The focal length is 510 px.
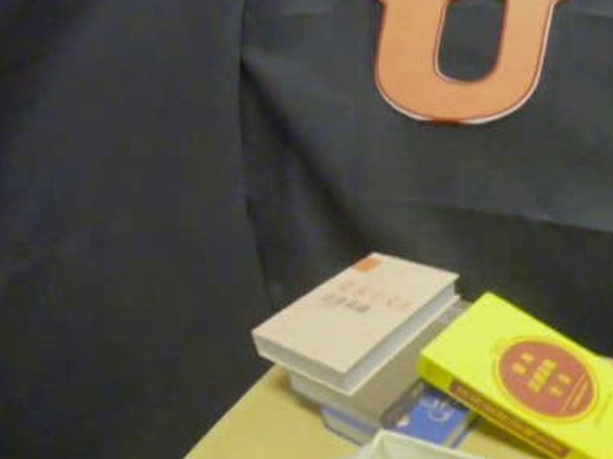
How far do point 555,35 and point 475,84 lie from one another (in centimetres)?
13.5

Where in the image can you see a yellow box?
[531, 380]

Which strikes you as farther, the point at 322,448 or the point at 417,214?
the point at 417,214

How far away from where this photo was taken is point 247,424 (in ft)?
1.61

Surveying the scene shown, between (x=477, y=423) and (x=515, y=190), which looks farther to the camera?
(x=515, y=190)

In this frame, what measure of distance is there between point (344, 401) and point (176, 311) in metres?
0.58

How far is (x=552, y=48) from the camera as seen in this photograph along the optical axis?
1.933 ft

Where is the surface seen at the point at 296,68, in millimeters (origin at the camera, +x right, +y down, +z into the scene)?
(-52, -318, 878)

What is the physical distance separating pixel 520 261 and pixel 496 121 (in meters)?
0.24

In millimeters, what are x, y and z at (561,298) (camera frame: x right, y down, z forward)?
(372, 114, 670)

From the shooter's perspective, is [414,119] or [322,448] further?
[414,119]

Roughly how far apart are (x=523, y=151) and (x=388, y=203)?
245 millimetres

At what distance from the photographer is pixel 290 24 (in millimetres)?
873

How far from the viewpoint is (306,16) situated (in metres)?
0.84

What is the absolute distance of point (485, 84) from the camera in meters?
0.67

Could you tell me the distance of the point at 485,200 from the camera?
2.330 ft

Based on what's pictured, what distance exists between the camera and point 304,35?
855mm

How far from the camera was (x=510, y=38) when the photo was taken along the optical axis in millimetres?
624
